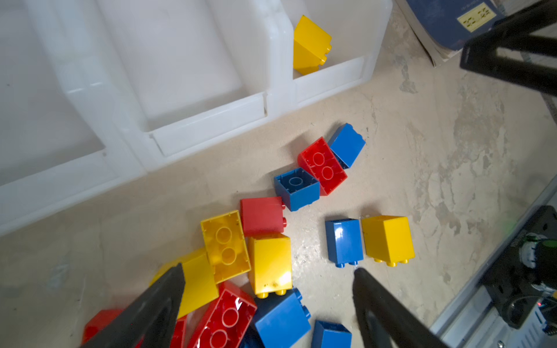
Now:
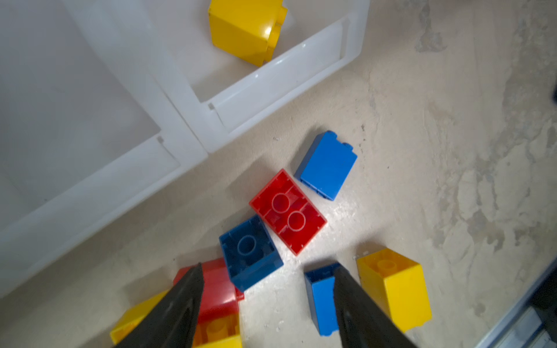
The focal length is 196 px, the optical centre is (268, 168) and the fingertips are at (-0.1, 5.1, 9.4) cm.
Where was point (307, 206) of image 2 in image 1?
[335, 165]
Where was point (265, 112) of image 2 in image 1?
[317, 98]
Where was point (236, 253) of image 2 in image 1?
[289, 184]
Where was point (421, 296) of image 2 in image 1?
[407, 239]
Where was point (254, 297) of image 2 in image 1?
[290, 229]
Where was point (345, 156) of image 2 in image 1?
[358, 140]
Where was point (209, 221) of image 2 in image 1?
[264, 169]
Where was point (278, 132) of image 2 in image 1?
[314, 120]
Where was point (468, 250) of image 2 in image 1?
[436, 229]
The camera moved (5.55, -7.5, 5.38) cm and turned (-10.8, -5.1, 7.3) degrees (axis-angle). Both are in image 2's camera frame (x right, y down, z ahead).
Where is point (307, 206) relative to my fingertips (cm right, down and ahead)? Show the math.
Match in image 1: (335, 165)
Lens distortion: small
Corrected for the turn = (335, 165) rotated by (10.8, 5.1, -7.3) degrees = (354, 116)
Shift in y = 116 - 206 = -90 px
Pixels from centre = 116 - 168 = -52 px
Depth = (focal length × move down - pixels from centre × move ahead) / shift = (196 × (-7.5) - (-52) × 5.38) / (-90) = (-1470 - (-279.76)) / (-90) = -1190.24 / (-90) = 13.2 cm
Right of the camera ≈ 2.6 cm
Down from the camera ≈ 2.4 cm
Offset = (right, down, depth) - fingertips = (2.6, 2.4, 13.2) - (-0.1, 5.1, 9.4) = (2.7, -2.7, 3.8) cm
Between the fingers? no
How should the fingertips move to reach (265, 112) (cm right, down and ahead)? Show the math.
Match in image 1: (317, 98)
Lens distortion: small
Corrected for the turn = (317, 98) rotated by (10.8, 5.1, -7.3) degrees = (329, 42)
Shift in y = 42 - 112 = -70 px
Pixels from centre = 42 - 168 = -126 px
Depth = (focal length × move down - pixels from centre × move ahead) / shift = (196 × (-7.5) - (-126) × 5.38) / (-70) = (-1470 - (-677.88)) / (-70) = -792.12 / (-70) = 11.3 cm
Right of the camera ≈ -0.2 cm
Down from the camera ≈ -3.0 cm
Offset = (right, down, depth) - fingertips = (-0.2, -3.0, 11.3) - (-0.1, 5.1, 9.4) = (-0.1, -8.1, 1.9) cm
Between the fingers? no
